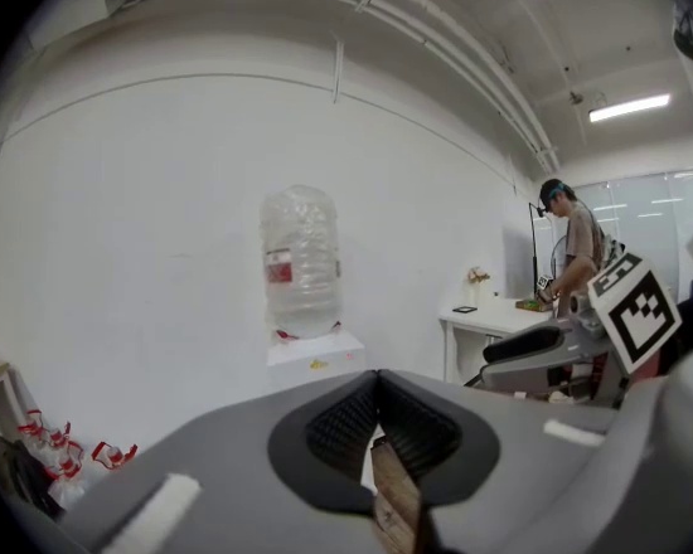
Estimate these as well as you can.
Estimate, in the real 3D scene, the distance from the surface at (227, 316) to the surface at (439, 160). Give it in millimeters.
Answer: 1598 mm
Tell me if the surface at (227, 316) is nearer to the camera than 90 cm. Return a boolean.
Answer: true
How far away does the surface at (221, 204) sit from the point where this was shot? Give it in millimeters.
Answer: 663 mm
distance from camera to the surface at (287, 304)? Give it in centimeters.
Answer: 54.6 cm
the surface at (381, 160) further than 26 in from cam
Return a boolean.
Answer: true
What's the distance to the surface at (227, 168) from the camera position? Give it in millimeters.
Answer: 667 mm
